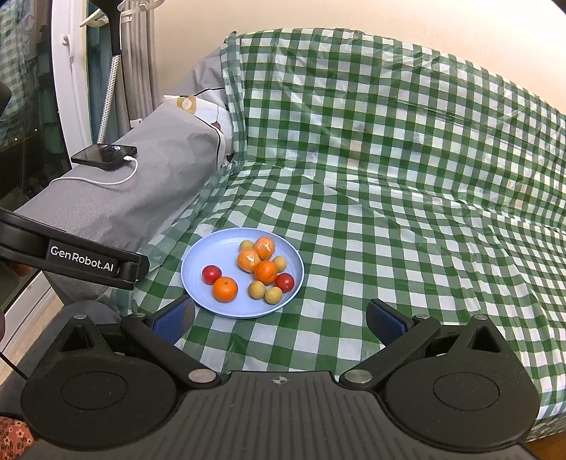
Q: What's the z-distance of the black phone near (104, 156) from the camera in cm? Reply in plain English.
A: Looking through the camera, the black phone near (104, 156) is about 39.7 cm away.
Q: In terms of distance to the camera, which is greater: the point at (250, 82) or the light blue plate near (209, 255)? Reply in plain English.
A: Given the point at (250, 82) and the light blue plate near (209, 255), the farther one from the lens is the point at (250, 82).
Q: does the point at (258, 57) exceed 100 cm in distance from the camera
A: no
